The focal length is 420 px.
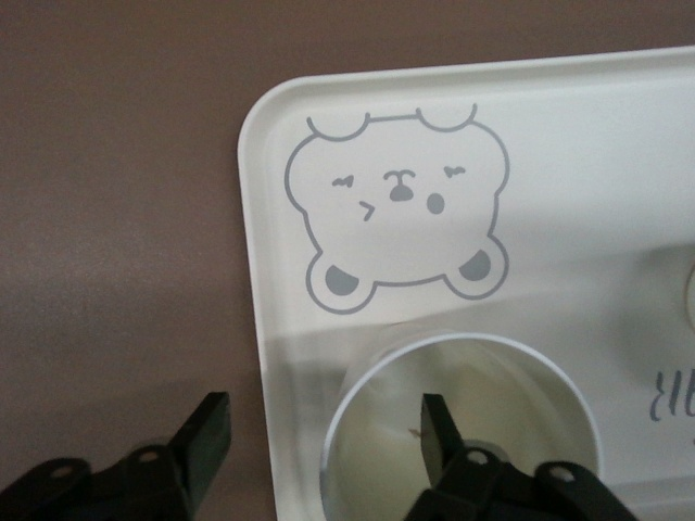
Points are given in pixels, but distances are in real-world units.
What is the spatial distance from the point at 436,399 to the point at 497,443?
0.05 metres

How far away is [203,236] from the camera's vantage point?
19.2cm

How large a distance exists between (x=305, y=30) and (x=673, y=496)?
28.0 cm

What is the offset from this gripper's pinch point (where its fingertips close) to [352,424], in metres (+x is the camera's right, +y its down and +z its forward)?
(0.011, 0.010, 0.024)

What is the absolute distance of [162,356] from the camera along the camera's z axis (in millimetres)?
192

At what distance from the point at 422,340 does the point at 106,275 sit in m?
0.14

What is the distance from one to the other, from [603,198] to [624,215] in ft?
0.04

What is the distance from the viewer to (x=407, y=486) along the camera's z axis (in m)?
0.19

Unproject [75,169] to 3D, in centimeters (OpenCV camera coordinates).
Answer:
(-12.5, -4.3, 18.9)

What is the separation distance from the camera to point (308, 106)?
190 mm

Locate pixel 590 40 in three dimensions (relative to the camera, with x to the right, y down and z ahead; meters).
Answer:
(0.114, -0.107, 0.199)

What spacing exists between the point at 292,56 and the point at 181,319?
0.13m

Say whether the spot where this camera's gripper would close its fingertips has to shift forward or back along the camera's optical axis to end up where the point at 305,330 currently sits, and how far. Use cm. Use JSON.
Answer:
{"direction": "forward", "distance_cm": 2.7}

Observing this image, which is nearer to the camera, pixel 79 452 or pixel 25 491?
pixel 25 491

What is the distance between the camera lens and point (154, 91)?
7.49 inches

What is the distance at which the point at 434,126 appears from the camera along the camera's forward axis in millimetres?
194

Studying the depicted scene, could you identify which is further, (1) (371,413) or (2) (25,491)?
(1) (371,413)

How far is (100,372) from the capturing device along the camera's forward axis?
0.19 meters

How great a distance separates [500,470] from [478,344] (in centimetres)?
8.2

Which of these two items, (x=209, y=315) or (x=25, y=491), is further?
(x=209, y=315)

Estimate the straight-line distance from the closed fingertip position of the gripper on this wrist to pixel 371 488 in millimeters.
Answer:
45

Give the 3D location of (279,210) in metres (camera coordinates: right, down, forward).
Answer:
(-0.032, -0.025, 0.191)

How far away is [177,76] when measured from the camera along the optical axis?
0.19 metres

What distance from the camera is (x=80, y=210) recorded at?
18.9cm

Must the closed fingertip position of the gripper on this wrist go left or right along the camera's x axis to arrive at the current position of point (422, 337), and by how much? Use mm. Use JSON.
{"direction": "right", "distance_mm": 38}
